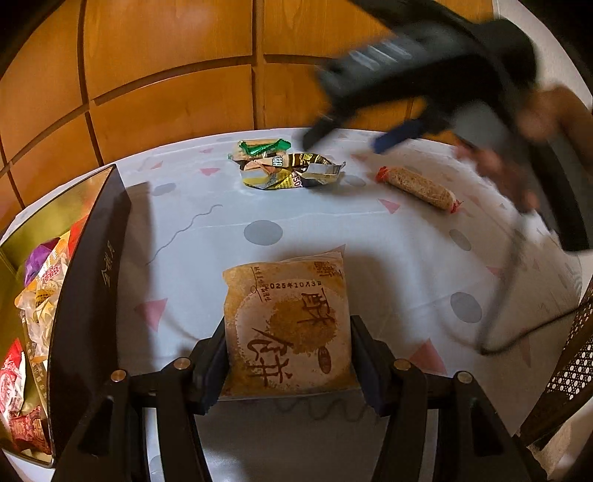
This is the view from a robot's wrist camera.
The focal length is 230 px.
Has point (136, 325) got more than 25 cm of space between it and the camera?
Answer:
No
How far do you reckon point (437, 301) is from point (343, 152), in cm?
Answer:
About 27.4 cm apart.
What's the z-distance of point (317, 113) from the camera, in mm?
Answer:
I'd estimate 429 mm.
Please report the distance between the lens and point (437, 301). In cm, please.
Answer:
It's roughly 13.9 cm from the lens.
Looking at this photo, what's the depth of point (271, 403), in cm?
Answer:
About 9.5 cm from the camera.
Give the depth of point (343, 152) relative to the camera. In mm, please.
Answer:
Maybe 327 mm.
